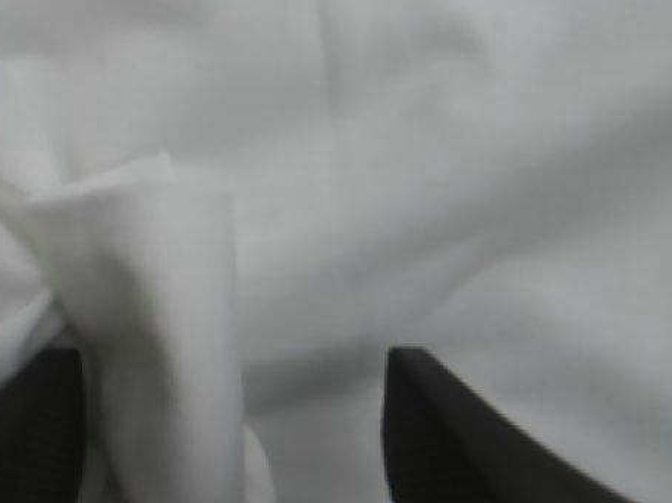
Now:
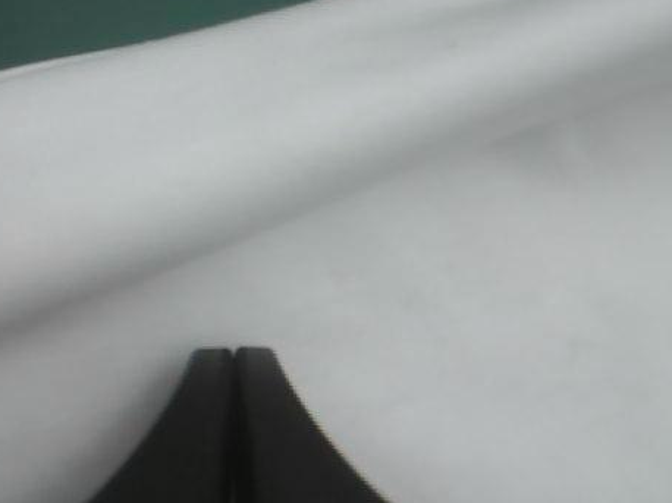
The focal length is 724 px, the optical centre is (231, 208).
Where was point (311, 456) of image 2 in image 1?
on the gripper
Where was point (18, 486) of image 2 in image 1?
out of view
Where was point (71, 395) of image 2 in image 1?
out of view
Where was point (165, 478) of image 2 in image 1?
on the gripper
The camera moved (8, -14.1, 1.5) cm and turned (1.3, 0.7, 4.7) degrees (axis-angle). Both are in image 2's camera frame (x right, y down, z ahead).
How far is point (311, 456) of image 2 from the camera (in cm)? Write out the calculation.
In image 1: it moves with the camera, so can't triangulate
Estimated depth: about 8.3 cm
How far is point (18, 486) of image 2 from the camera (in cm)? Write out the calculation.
In image 1: out of view, so can't triangulate
Estimated depth: about 11.9 cm
